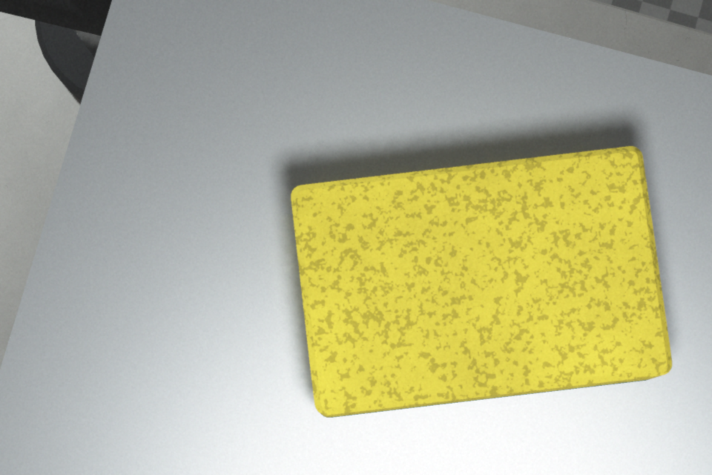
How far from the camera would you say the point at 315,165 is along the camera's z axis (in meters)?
0.549

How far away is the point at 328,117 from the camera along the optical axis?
1.808ft

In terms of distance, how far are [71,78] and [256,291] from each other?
530mm

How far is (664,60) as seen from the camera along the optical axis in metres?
1.072

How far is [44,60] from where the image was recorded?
1078 mm

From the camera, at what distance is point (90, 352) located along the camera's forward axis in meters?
0.542

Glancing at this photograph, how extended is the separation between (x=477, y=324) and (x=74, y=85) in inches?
23.10

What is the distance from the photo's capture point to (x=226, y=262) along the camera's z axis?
1.788 feet

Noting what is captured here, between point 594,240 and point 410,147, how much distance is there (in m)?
0.074

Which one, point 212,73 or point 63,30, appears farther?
point 63,30

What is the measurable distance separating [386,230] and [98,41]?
510 millimetres

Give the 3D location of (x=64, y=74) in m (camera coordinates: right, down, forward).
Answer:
(-0.181, -0.101, 1.040)

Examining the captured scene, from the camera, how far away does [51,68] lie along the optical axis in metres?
1.044

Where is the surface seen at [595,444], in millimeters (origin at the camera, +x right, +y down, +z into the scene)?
(77, 66, 536)

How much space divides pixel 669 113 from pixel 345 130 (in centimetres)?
10.7

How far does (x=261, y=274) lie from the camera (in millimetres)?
544

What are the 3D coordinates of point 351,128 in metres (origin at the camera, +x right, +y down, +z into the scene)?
(-0.001, -0.036, 0.551)

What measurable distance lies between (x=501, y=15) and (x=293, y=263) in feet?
1.856

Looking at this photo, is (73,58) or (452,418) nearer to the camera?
(452,418)

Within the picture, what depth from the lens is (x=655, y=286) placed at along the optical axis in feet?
1.665
